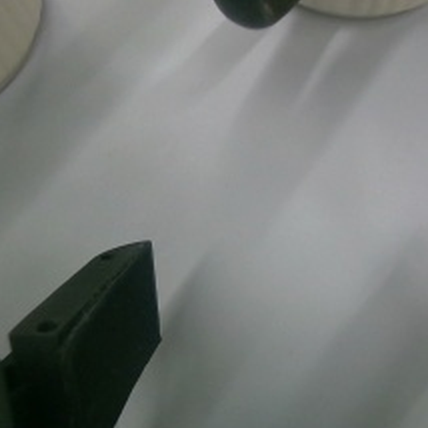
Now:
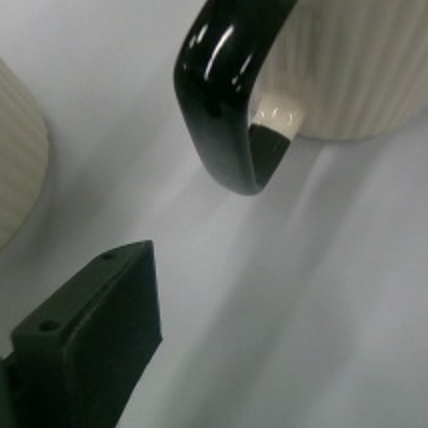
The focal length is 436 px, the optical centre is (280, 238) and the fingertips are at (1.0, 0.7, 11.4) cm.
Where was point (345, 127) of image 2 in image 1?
[362, 1]
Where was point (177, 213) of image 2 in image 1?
[172, 85]
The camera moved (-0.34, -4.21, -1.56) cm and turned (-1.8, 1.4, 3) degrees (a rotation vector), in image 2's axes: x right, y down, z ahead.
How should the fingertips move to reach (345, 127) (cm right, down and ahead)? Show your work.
In image 1: (362, 1)
Lens distortion: small
Without the rotation = (362, 1) rotated by (1.8, -1.4, -3) degrees = (339, -20)
Disparity in y = -20 - 127 = -147 px
Pixels from centre = -20 - 238 = -258 px
Depth = (focal length · move down - pixels from centre · move ahead) / disparity = (436 · (-4.21) - (-258) · (-1.56)) / (-147) = (-1835.56 - 402.48) / (-147) = -2238.04 / (-147) = 15.2 cm
Right of the camera = (x - centre x) · depth / focal length = (345 - 280) · 15.2 / 436 = 2.3 cm
Down from the camera = (y - centre y) · depth / focal length = (127 - 238) · 15.2 / 436 = -3.9 cm
From the fingertips = (right, down, depth) - fingertips = (2.3, -3.9, 15.2) - (1.0, 0.7, 11.4) = (1.3, -4.6, 3.8) cm
Between the fingers? no
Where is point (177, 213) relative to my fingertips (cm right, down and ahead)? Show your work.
In image 1: (172, 85)
Lens distortion: small
Without the rotation = (172, 85) rotated by (1.8, -1.4, -3) degrees = (151, 75)
Disparity in y = 75 - 213 = -138 px
Pixels from centre = 75 - 238 = -163 px
Depth = (focal length · move down - pixels from centre · move ahead) / disparity = (436 · (-4.21) - (-163) · (-1.56)) / (-138) = (-1835.56 - 254.28) / (-138) = -2089.84 / (-138) = 15.1 cm
Right of the camera = (x - centre x) · depth / focal length = (177 - 280) · 15.1 / 436 = -3.6 cm
Down from the camera = (y - centre y) · depth / focal length = (213 - 238) · 15.1 / 436 = -0.9 cm
From the fingertips = (right, down, depth) - fingertips = (-3.6, -0.9, 15.1) - (1.0, 0.7, 11.4) = (-4.6, -1.6, 3.7) cm
Between the fingers? no
